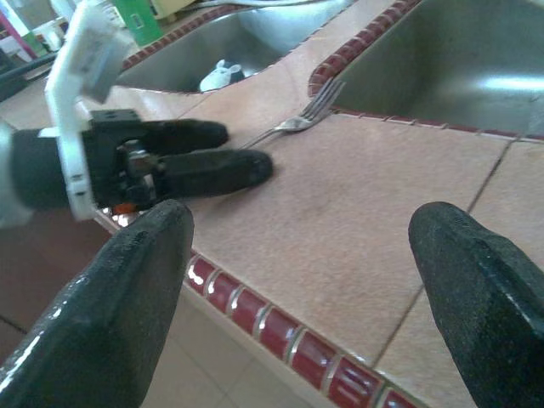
Looking through the camera, the spot at pixel (255,87) is about 33.5cm away.
In the comparison between the spot at pixel (42,53) and the spot at pixel (320,60), the closer to the camera is the spot at pixel (320,60).
The spot at pixel (306,388) sits 14.1cm from the camera.
When the spot at pixel (467,269) and the spot at pixel (354,236) are compared by distance to the camera, the closer is the spot at pixel (467,269).
The spot at pixel (135,293) has a depth from the camera of 6.3cm.
The 3D distance between the spot at pixel (255,87) and the spot at pixel (135,293) comes to 30.0cm.
